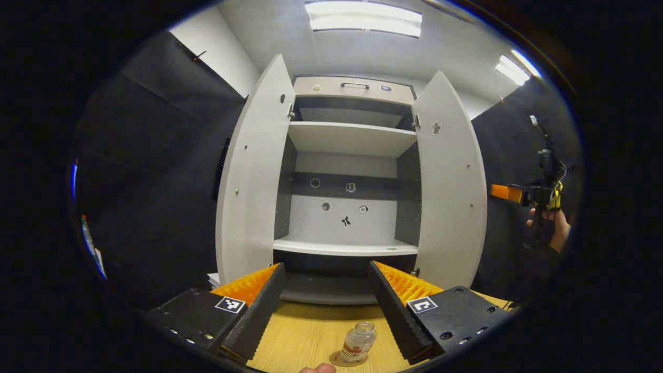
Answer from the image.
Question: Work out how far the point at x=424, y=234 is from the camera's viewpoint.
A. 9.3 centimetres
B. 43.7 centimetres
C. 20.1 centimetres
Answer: B

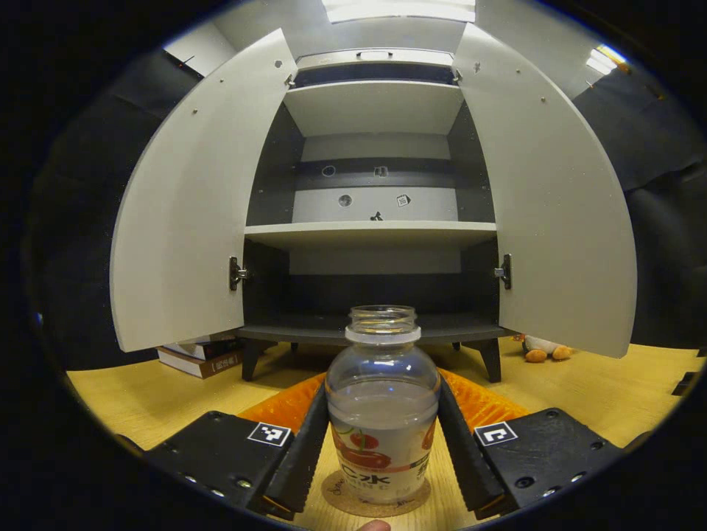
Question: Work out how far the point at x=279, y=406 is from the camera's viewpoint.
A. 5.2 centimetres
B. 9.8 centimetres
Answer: B

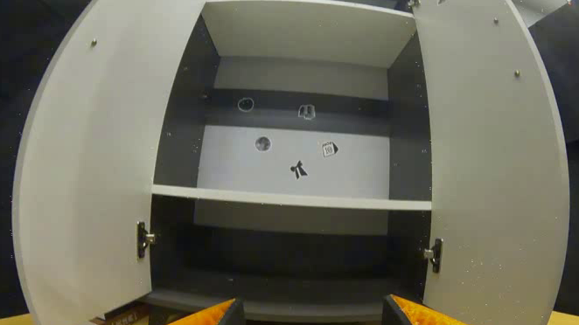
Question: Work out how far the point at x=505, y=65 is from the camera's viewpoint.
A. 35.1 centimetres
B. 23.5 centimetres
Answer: B

